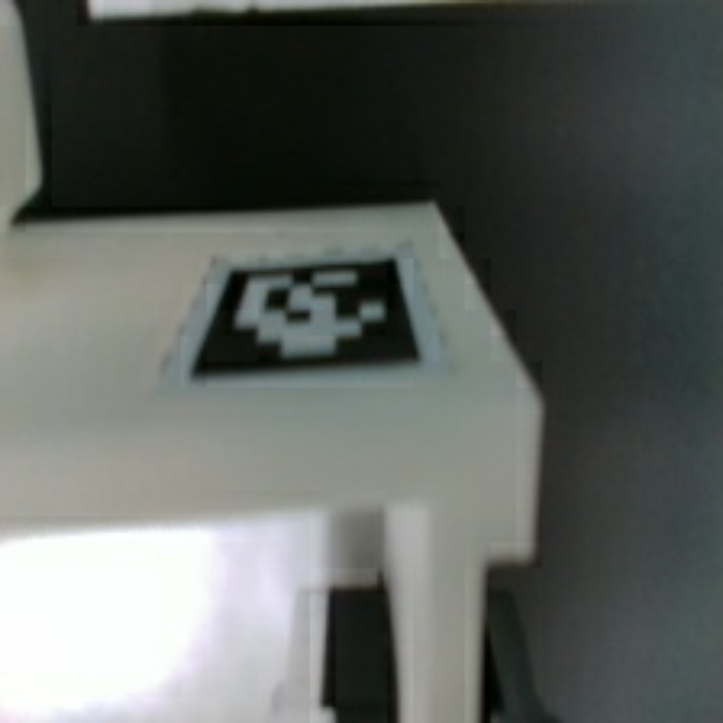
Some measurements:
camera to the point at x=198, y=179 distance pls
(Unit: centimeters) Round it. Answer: 8cm
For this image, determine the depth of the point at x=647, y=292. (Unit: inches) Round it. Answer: 3in
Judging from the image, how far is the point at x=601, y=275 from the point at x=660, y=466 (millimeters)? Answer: 24mm
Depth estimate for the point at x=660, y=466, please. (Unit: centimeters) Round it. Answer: 9cm
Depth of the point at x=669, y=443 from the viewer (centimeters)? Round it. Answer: 9cm
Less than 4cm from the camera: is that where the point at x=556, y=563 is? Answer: no
